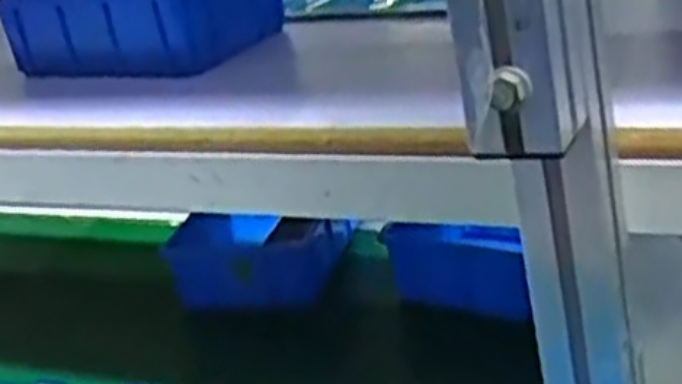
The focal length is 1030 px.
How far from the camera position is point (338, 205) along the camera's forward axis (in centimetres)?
57.8

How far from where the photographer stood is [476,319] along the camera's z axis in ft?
2.585

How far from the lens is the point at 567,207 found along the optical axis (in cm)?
46.9

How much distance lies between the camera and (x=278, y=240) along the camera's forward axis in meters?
0.898

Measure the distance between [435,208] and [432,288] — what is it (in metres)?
0.291

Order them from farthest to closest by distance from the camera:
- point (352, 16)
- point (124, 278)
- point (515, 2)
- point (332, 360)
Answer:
1. point (124, 278)
2. point (332, 360)
3. point (352, 16)
4. point (515, 2)

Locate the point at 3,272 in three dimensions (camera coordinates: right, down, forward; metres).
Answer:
(-0.396, 0.095, 1.204)

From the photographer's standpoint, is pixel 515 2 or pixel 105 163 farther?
pixel 105 163

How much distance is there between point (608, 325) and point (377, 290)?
16.50 inches

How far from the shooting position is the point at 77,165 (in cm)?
66.7

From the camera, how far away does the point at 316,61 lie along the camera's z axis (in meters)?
0.769

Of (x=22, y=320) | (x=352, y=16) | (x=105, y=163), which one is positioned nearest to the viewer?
(x=105, y=163)

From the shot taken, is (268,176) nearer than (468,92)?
No

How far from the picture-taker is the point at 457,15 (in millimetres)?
412

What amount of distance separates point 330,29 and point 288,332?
34.5cm

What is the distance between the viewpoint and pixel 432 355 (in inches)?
32.68

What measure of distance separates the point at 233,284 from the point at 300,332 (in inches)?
5.60

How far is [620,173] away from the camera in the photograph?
486 millimetres

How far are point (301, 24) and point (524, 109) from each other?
0.402 metres

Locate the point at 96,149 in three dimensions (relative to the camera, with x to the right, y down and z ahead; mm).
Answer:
(-155, -27, 653)

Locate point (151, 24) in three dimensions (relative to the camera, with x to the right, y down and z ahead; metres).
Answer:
(-0.130, -0.115, 0.703)

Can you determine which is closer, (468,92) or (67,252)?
(468,92)

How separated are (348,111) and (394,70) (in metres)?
0.046
